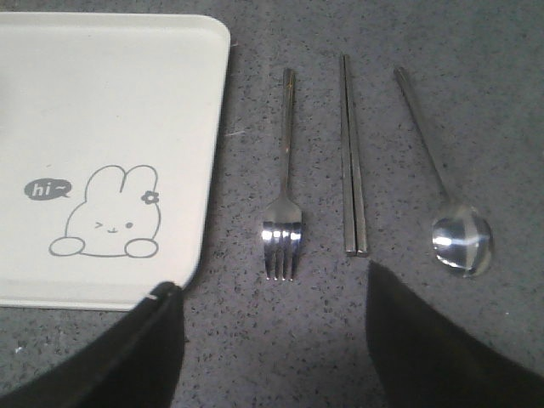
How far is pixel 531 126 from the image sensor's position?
1.026 feet

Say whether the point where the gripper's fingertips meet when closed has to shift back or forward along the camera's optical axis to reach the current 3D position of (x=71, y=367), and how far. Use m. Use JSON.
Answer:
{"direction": "back", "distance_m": 0.042}

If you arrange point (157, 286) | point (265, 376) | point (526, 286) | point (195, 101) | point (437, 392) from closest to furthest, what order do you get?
1. point (437, 392)
2. point (157, 286)
3. point (265, 376)
4. point (526, 286)
5. point (195, 101)

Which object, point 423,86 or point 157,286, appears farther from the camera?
point 423,86

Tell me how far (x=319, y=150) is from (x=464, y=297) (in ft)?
0.44

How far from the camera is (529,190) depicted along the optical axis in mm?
282

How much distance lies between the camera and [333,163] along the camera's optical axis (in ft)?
0.98

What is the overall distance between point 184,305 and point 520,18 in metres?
0.38

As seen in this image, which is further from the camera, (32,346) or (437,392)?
(32,346)

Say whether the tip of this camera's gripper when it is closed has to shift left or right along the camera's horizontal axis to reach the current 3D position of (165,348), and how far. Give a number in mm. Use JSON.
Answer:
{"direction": "left", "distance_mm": 27}

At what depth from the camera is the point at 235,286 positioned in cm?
24.9

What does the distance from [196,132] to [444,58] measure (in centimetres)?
21.7

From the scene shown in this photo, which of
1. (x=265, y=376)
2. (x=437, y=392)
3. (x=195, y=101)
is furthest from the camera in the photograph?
(x=195, y=101)

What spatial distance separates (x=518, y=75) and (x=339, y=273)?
23.4 cm

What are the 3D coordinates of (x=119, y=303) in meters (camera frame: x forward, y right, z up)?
(0.240, -0.086, -0.062)

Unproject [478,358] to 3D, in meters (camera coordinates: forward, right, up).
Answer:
(0.074, 0.036, -0.029)

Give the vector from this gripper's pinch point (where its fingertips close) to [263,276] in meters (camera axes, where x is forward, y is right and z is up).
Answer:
(0.135, -0.007, -0.018)

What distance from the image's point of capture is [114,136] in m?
0.31

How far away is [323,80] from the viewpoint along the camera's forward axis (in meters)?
0.34

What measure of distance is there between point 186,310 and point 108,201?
9.5 cm

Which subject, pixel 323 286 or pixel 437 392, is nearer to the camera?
pixel 437 392

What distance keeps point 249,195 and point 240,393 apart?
0.12 meters

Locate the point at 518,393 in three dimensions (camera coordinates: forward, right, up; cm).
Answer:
(6.2, 3.7, -3.0)

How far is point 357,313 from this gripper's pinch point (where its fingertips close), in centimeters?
13.6

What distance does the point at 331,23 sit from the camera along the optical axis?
385mm

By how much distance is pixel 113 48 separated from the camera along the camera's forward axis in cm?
36.7

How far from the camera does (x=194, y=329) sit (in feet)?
0.77
